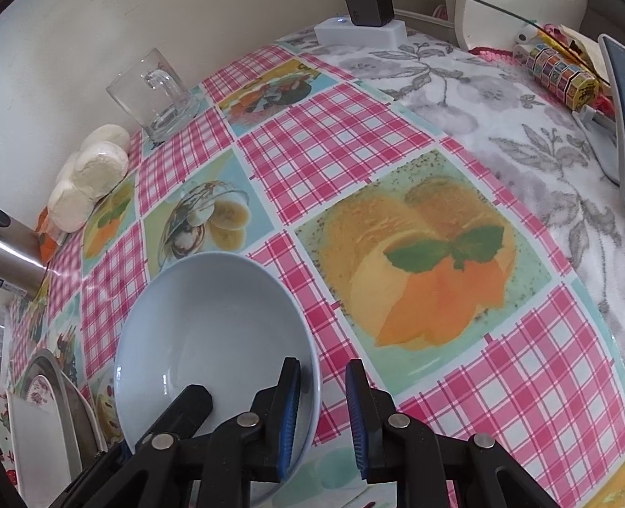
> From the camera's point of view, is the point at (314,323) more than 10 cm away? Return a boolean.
true
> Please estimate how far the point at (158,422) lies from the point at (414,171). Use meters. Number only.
0.206
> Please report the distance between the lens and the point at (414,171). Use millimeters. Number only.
174
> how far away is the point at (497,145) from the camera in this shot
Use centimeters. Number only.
16.6
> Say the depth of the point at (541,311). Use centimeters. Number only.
11.3
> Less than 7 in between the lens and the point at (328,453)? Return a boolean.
true
